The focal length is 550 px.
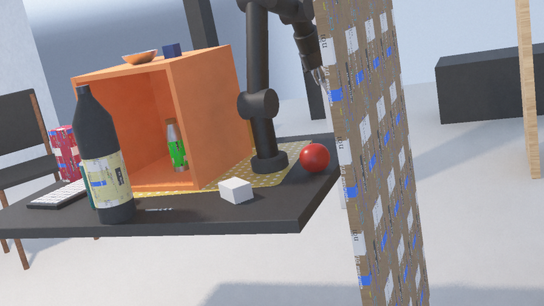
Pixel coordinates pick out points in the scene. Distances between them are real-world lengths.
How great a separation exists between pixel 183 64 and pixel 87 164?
32.8cm

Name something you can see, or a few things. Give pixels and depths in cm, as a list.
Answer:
- bowl [140,57]: 139.3 cm
- block [172,51]: 140.9 cm
- bottle [102,159]: 119.2 cm
- box [235,190]: 119.2 cm

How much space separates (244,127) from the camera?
5.141 ft

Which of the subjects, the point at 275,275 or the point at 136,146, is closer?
the point at 136,146

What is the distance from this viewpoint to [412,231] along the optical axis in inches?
59.70

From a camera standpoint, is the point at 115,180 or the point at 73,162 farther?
the point at 73,162

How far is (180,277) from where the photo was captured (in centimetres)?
235.0

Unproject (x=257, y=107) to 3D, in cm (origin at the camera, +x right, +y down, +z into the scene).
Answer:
(-3.5, -11.0, 132.9)

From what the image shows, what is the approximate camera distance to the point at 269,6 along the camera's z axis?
135.2 cm

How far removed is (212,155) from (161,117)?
14.46 inches

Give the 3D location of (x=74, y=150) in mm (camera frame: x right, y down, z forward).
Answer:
(-590, -6, 1632)

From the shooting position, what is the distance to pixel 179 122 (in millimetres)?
1308

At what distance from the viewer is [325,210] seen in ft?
9.107

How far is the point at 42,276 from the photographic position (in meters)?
2.647

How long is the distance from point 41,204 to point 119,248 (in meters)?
1.421

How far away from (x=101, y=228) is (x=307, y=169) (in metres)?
0.492

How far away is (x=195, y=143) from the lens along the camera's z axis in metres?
1.345

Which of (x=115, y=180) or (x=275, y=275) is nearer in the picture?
(x=115, y=180)
